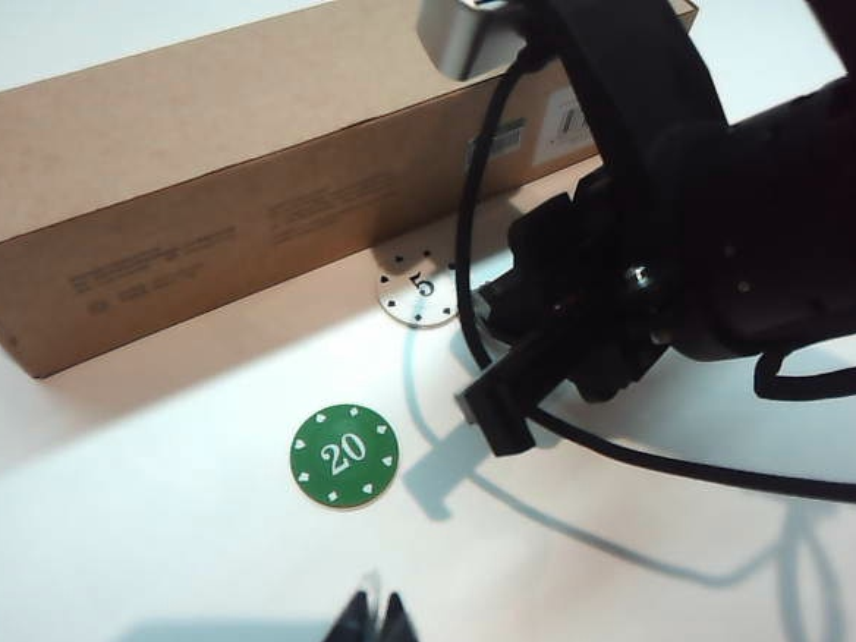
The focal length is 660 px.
Which way the box at (179, 189) moves to reach the white chip at (419, 286), left or right in the image: right.
The vertical direction in the picture that takes the white chip at (419, 286) to the box at (179, 189) is up.
